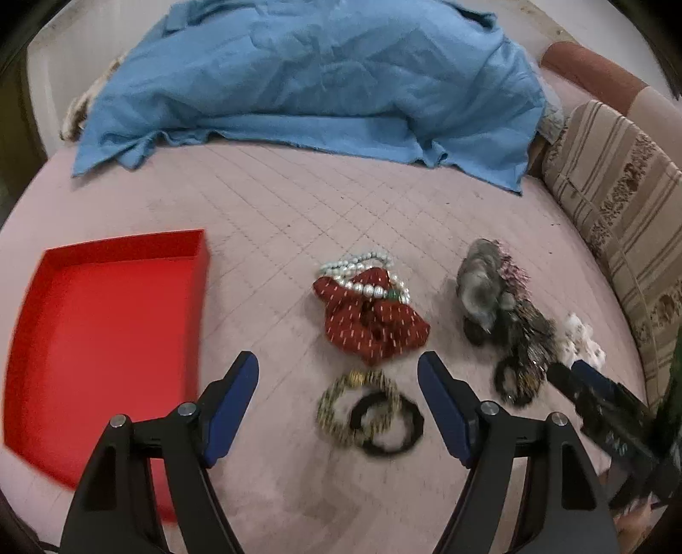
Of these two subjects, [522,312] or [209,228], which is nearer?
[522,312]

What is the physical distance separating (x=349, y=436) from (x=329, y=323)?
0.09 meters

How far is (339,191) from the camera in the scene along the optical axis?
12.76 inches

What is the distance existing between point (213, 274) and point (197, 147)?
0.949 feet

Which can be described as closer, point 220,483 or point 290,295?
point 220,483

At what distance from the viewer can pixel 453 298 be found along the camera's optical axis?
10.07 inches

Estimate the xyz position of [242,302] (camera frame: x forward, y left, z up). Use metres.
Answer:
(0.216, 0.083, -0.015)

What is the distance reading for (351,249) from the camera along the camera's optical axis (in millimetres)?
270

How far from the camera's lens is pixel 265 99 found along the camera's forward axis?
345mm

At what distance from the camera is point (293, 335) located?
8.19 inches

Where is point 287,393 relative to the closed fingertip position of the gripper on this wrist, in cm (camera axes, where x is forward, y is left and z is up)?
(4.9, 3.7, -4.6)

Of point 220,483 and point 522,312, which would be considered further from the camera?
point 522,312

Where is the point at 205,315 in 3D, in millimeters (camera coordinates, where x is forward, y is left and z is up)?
(202, 114, -26)

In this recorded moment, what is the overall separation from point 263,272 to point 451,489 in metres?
0.25

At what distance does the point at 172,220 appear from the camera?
256 mm

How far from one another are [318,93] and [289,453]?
0.48 m

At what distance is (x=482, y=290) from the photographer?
19.9 centimetres

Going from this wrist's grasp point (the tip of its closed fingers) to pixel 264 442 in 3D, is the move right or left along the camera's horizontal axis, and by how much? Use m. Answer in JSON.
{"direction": "left", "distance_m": 0.052}

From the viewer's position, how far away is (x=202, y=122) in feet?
1.18

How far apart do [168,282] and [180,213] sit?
10.4 cm

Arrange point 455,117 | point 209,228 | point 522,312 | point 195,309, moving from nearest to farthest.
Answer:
point 195,309
point 522,312
point 209,228
point 455,117

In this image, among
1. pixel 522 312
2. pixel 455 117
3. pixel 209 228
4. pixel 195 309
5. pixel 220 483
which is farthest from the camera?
pixel 455 117

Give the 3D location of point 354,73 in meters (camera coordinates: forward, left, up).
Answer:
(0.324, -0.026, 0.348)

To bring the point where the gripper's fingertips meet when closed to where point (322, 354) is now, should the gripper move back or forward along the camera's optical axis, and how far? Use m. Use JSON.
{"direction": "forward", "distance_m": 0.072}

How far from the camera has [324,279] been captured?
21.8 centimetres

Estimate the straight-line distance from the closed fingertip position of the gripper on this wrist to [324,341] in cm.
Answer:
8.1

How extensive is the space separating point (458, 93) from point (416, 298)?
1.336 feet
